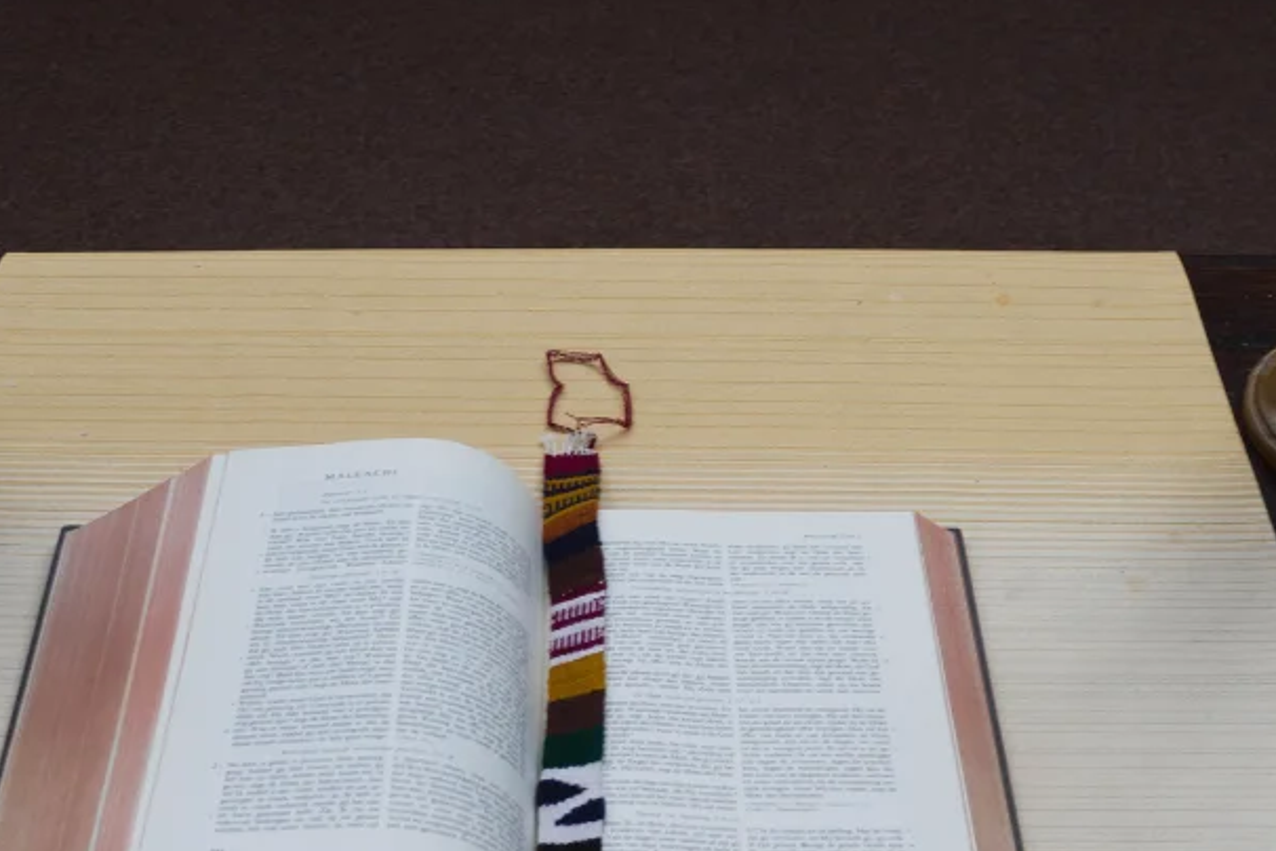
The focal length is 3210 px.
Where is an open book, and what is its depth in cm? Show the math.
Pixel: (407, 744)
Endpoints: (11, 736), (997, 753)
Apparent span = sqrt((997 - 11)^2 + (753 - 736)^2) = 986 px
Actual span ≈ 36.4 cm
Depth = focal length * actual span / apparent span = 3210 * 36.4 / 986 = 118.5 cm
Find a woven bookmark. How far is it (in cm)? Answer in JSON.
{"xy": [571, 784], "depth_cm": 118.3}
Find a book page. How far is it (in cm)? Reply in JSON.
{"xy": [356, 685], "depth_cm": 117.8}
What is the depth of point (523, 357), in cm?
142.3
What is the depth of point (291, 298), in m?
1.468
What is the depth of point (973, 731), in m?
1.216
